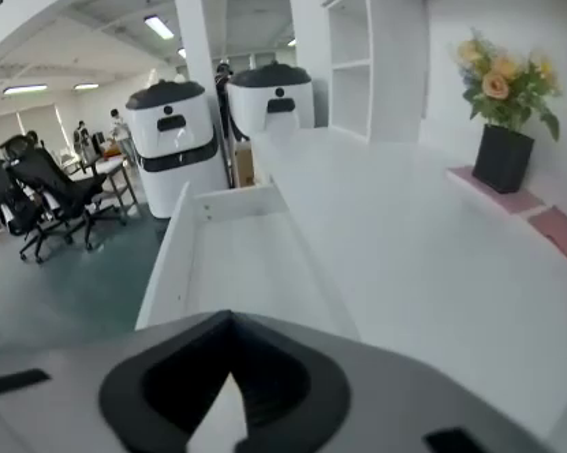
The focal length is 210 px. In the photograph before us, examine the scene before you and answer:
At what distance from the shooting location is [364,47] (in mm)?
705

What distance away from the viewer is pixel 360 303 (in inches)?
8.21

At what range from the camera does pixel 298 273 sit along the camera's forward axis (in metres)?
0.400

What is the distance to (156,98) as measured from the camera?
0.893m

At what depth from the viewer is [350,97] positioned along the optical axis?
2.686ft

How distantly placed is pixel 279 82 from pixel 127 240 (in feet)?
5.541

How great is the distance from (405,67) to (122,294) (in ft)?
5.825

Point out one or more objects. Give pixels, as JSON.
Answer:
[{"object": "far-off people", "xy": [86, 135]}]

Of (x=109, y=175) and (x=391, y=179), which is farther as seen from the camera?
(x=109, y=175)

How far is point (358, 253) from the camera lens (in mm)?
266

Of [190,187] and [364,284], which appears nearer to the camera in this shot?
[364,284]

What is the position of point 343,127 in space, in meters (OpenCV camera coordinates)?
(0.265, -0.409, 0.823)

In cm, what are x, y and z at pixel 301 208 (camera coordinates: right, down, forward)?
(3.1, -3.1, 35.7)

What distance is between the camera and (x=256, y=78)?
3.363 feet

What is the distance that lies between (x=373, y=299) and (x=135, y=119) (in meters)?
1.372

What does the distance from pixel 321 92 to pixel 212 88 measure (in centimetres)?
97.5

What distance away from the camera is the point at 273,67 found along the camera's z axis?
101.2 centimetres
